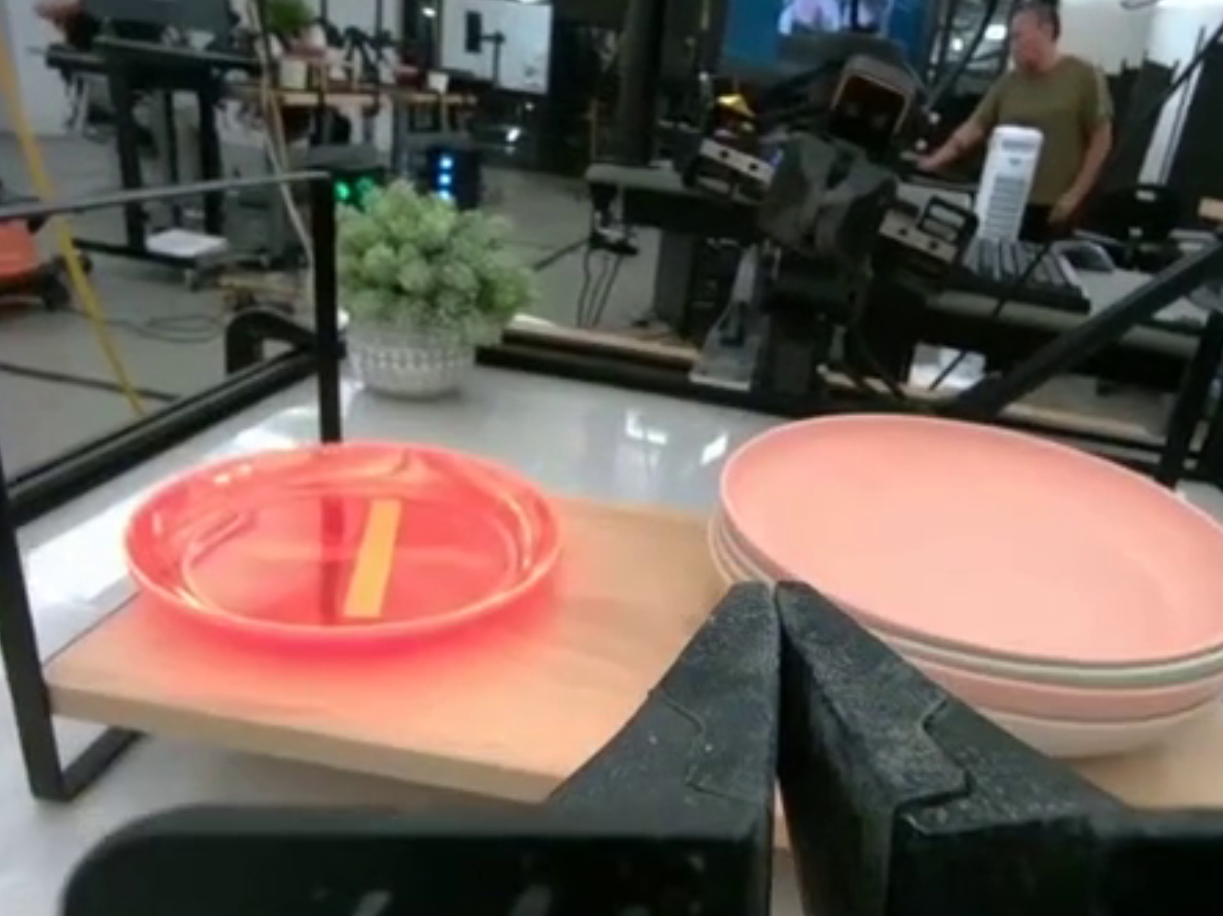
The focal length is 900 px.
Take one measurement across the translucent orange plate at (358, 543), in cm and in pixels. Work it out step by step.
Actual size ~ 15.2 cm
Edges: (128, 543), (557, 543)
Apparent size = 557 - 128 = 429 px
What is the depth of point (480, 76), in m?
4.074
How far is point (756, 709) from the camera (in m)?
0.073
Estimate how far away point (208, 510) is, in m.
0.353
